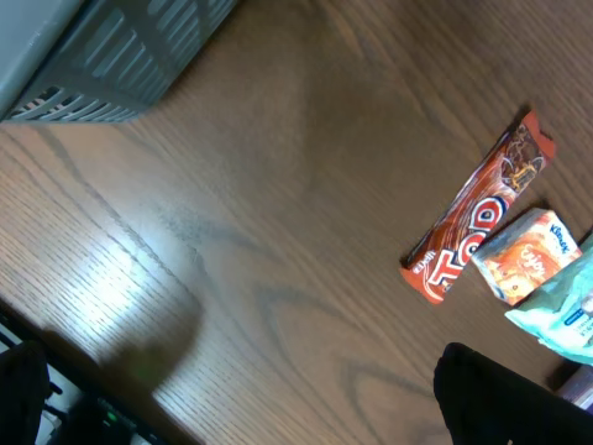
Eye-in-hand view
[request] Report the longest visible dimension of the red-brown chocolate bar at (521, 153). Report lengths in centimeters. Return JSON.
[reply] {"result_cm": 17.0}
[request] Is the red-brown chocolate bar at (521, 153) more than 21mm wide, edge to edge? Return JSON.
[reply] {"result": true}
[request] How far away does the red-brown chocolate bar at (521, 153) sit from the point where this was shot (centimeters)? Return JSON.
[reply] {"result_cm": 33.6}
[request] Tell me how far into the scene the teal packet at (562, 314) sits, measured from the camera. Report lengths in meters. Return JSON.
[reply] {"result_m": 0.336}
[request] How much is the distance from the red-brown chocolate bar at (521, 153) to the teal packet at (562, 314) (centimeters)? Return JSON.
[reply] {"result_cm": 14.1}
